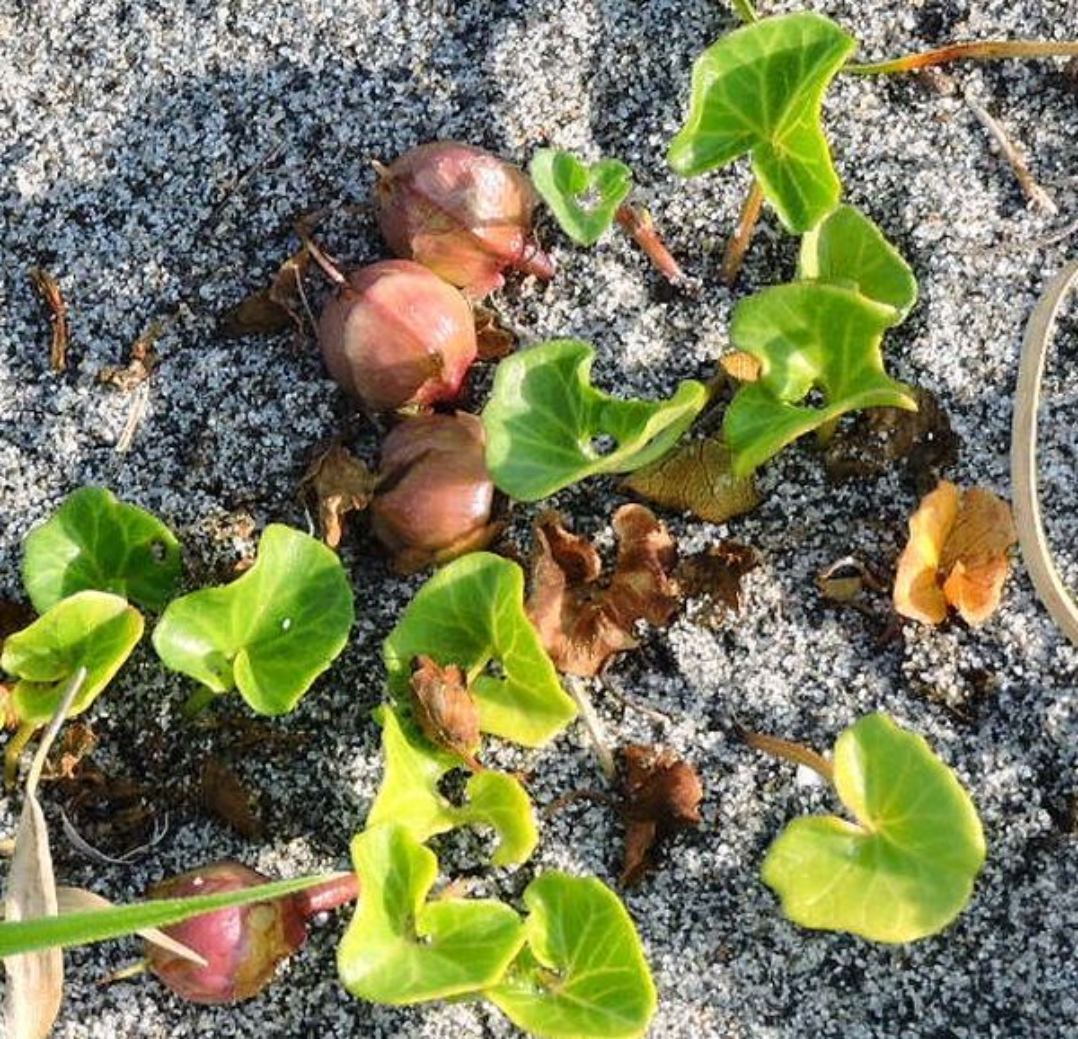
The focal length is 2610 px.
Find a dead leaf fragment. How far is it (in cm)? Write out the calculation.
Location: (592, 603)
Opposite edges: (543, 642), (663, 527)
Size in pixels = sqrt((663 - 543)^2 + (642 - 527)^2) = 166 px
Physical size: about 1.8 cm
Distance = focal length * physical size / size in pixels = 2610 * 1.8 / 166 = 28.3 cm
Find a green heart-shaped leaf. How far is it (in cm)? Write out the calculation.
Location: (883, 843)
Opposite edges: (830, 930), (933, 754)
Size in pixels = sqrt((933 - 830)^2 + (930 - 754)^2) = 204 px
Physical size: about 2.0 cm
Distance = focal length * physical size / size in pixels = 2610 * 2.0 / 204 = 25.6 cm
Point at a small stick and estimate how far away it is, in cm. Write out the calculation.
Location: (1012, 157)
Opposite edges: (965, 90), (1053, 214)
Size in pixels = sqrt((1053 - 965)^2 + (214 - 90)^2) = 152 px
Physical size: about 1.7 cm
Distance = focal length * physical size / size in pixels = 2610 * 1.7 / 152 = 29.2 cm
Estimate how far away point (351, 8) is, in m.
0.30
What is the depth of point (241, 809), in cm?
27.7
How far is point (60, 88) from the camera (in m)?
0.30
